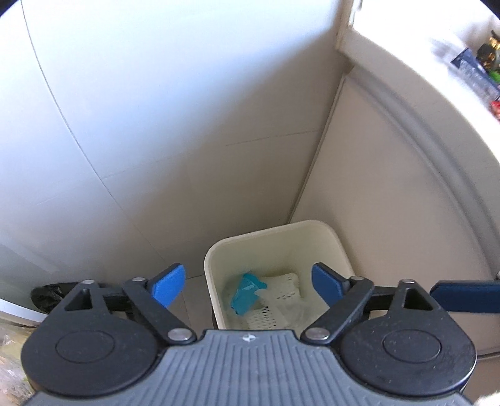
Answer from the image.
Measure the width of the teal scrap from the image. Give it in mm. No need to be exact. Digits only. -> 48
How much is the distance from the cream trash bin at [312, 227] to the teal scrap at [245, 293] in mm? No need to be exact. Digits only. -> 190
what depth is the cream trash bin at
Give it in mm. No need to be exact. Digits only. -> 399
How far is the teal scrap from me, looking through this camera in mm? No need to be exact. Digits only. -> 449
